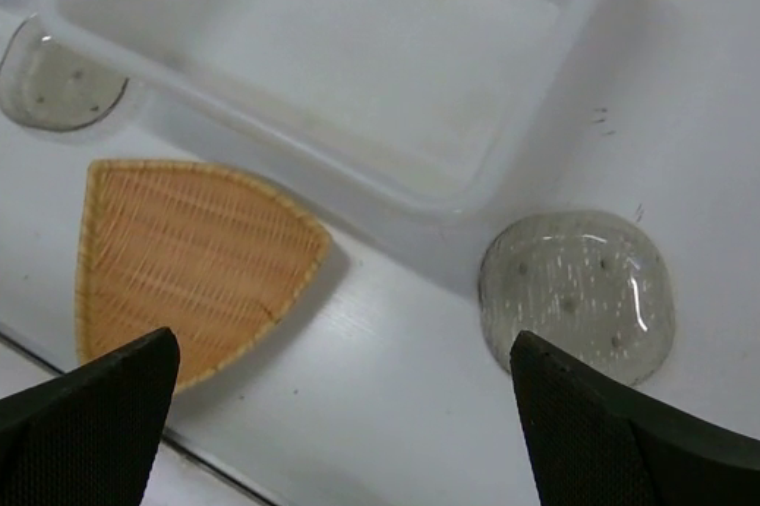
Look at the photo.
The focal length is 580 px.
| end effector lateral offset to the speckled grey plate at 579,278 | Right by 0.175 m |
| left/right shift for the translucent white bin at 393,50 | Right by 0.028 m |
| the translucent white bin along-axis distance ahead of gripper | 0.417 m |
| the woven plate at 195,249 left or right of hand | Left |
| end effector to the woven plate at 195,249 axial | 0.252 m |
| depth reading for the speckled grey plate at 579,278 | 0.460 m |
